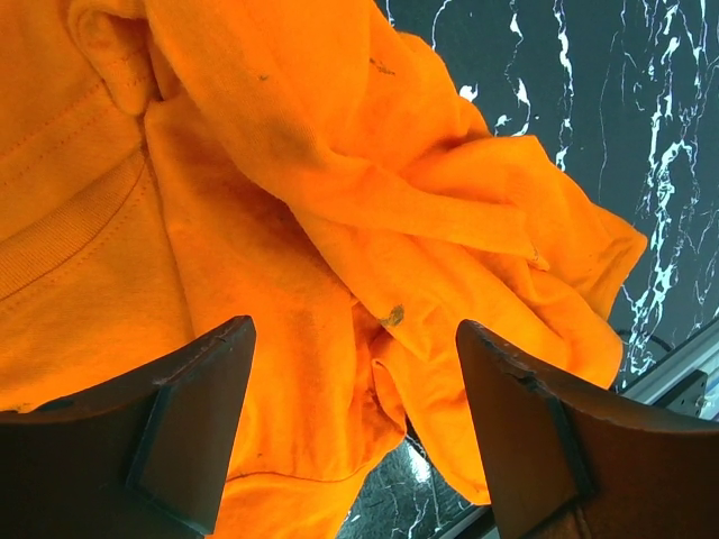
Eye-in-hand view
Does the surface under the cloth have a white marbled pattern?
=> Yes, it does
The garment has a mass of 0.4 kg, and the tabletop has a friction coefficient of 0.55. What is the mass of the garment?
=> 0.4 kg
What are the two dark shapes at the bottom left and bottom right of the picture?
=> The gripper's fingers
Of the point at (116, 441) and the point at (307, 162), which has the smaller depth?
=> The nearer one is the point at (116, 441).
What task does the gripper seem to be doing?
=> It seems to be reaching for a piece of clothing, perhaps to pick it up or fold it.
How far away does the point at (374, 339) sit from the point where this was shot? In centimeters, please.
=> I'd say 21.6 cm.
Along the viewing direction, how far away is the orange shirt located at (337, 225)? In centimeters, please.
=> The orange shirt located at (337, 225) sits about 16.1 cm away.
